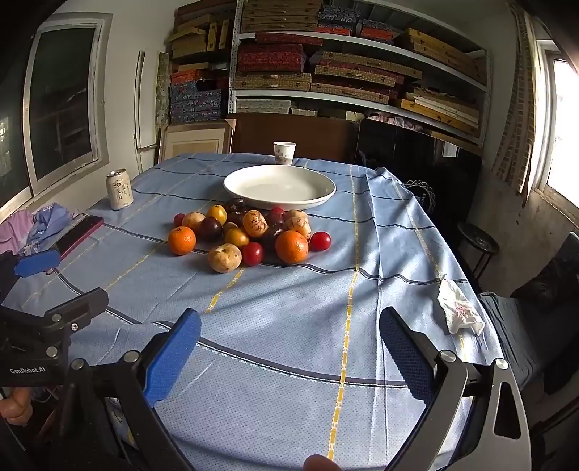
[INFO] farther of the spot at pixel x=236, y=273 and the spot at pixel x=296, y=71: The spot at pixel x=296, y=71.
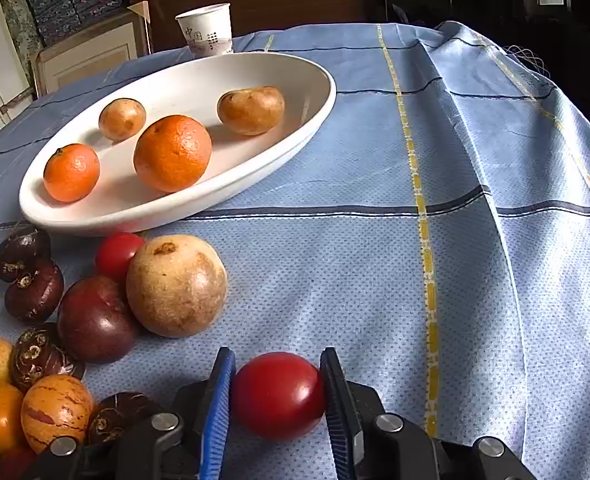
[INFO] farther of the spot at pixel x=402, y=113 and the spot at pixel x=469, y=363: The spot at pixel x=402, y=113.
